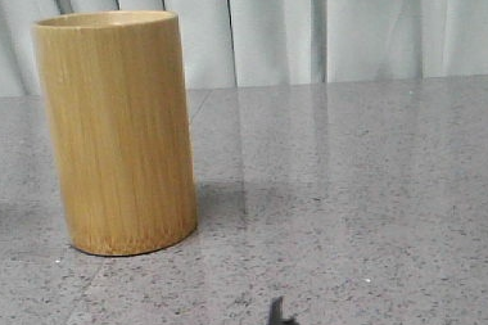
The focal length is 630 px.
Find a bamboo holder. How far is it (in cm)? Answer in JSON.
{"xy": [111, 71], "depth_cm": 32.7}
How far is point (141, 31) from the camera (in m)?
0.327
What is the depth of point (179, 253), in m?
0.369
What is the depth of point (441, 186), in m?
0.436
